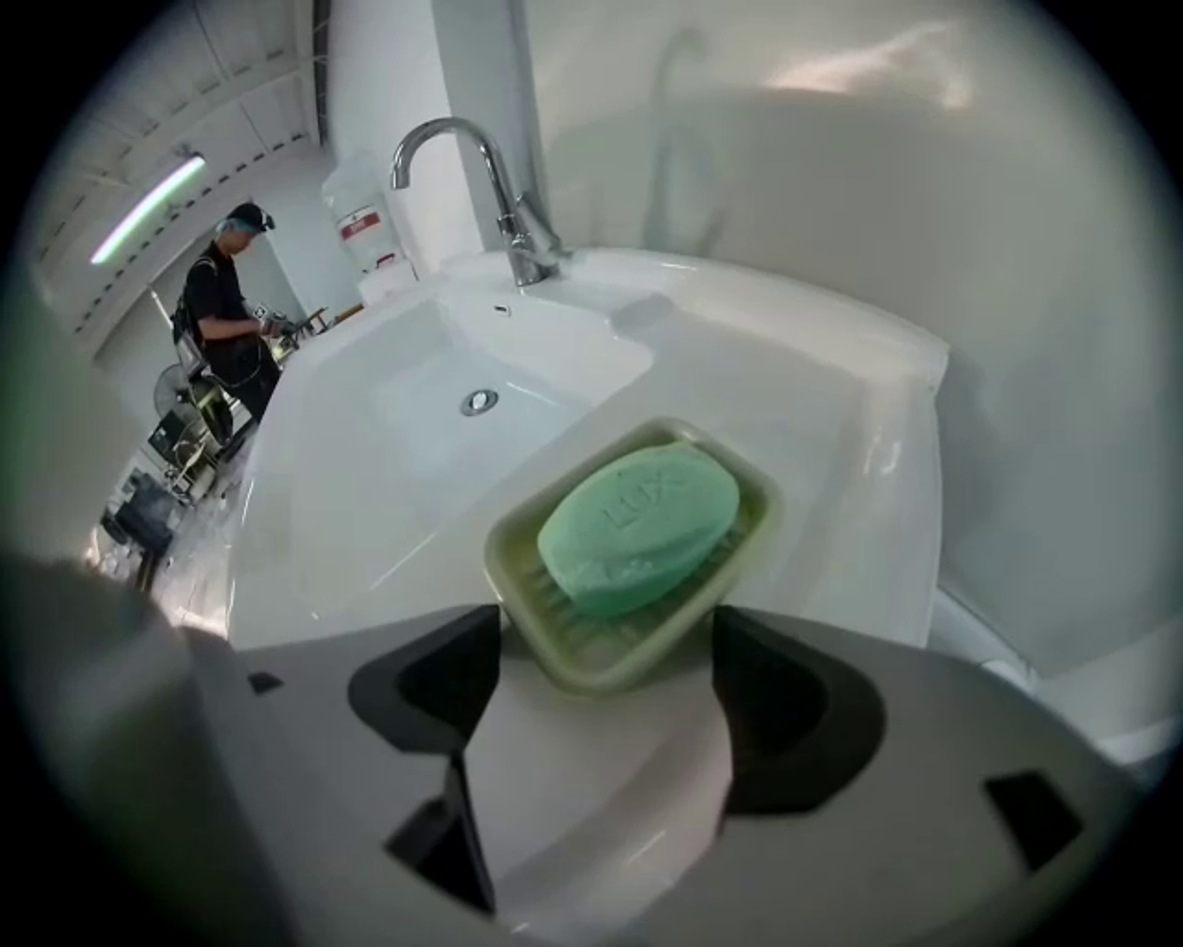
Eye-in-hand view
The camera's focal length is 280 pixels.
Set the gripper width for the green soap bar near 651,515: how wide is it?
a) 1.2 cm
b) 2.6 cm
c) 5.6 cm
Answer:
c
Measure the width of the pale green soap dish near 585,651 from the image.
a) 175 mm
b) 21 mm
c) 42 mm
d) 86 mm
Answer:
d
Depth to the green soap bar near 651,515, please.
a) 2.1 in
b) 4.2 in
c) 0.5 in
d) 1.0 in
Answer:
b
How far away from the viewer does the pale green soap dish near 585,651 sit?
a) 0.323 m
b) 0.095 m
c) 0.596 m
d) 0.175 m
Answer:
b
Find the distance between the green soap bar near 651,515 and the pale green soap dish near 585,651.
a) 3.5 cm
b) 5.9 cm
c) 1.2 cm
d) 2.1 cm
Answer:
b
